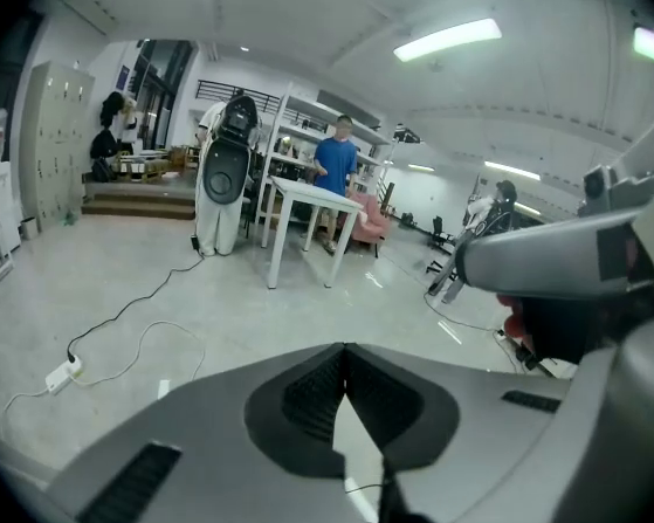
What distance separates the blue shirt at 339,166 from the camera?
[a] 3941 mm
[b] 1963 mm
b
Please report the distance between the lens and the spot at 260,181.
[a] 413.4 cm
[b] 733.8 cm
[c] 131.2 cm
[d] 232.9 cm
d
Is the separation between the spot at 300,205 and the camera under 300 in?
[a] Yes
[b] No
a
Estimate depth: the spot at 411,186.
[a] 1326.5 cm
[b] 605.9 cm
b
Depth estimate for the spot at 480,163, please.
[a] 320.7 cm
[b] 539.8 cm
a
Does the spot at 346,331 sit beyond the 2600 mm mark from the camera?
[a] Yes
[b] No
b
